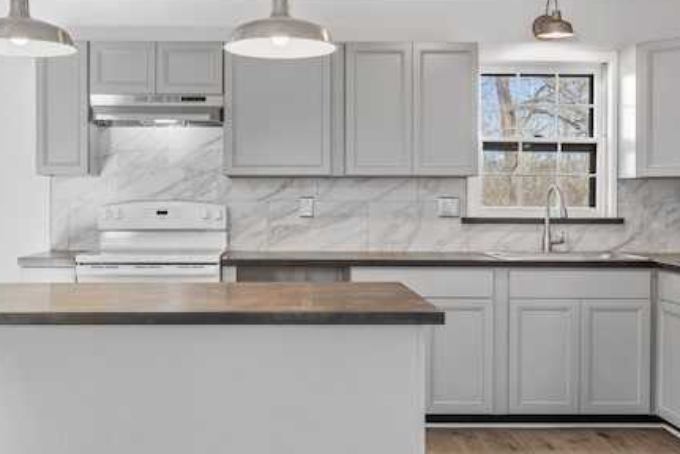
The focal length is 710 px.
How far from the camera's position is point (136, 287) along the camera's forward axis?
258 centimetres

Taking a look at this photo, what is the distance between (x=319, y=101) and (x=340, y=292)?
187cm

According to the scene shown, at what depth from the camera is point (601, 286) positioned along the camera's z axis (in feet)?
13.1

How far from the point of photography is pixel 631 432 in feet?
13.1

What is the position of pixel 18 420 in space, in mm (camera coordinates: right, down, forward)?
(-993, 597, 2145)

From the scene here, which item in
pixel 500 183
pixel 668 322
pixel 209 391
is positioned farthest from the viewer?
pixel 500 183

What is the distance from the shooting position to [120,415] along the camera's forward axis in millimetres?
2174

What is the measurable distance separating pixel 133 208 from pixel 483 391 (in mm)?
2295

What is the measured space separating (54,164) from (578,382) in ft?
10.4

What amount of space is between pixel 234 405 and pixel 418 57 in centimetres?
261

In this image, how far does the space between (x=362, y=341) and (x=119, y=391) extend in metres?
0.77

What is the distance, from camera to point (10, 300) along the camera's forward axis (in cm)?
225

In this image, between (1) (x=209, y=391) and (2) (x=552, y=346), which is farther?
(2) (x=552, y=346)

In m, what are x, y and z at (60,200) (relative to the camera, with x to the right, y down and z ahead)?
(-1.73, -0.16, 4.29)

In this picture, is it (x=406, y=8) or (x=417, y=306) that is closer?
(x=417, y=306)

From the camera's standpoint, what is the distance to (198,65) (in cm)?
401

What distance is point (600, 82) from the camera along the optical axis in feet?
15.4

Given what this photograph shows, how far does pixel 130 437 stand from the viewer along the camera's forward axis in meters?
2.18

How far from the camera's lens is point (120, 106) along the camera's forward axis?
3.96 meters

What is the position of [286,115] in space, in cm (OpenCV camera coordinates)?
(-31, -65, 410)

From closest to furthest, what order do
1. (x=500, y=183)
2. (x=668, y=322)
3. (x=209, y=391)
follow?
1. (x=209, y=391)
2. (x=668, y=322)
3. (x=500, y=183)

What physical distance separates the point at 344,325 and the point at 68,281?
7.05ft

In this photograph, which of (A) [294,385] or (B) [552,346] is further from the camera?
(B) [552,346]
